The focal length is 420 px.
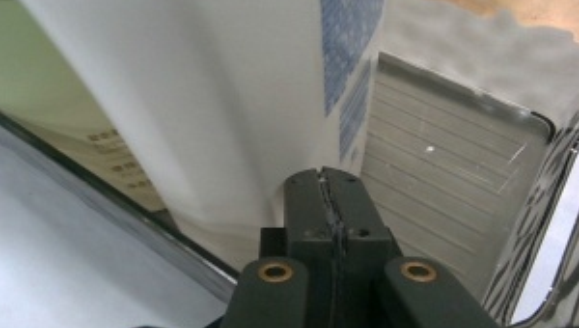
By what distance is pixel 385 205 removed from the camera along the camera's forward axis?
183 mm

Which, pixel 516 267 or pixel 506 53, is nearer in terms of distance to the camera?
pixel 516 267

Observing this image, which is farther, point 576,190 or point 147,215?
point 576,190

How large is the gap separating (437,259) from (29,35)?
0.514ft

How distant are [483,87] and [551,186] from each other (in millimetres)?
67

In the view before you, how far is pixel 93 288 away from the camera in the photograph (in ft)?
0.557

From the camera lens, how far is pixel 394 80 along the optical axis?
0.217 m

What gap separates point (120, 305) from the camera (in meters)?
0.165

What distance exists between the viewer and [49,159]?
112 millimetres

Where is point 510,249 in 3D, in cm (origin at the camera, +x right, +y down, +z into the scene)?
(8.7, 3.4, 16.5)

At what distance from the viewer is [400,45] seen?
0.710 ft

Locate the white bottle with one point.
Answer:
[213, 72]

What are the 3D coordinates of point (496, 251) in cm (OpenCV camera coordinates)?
(8.5, 3.6, 17.0)

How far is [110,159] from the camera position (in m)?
0.139

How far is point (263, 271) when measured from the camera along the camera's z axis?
7.1 cm

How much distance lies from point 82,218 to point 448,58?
0.618 ft

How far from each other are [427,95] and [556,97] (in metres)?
0.055

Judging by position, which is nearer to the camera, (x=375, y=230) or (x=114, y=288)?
(x=375, y=230)
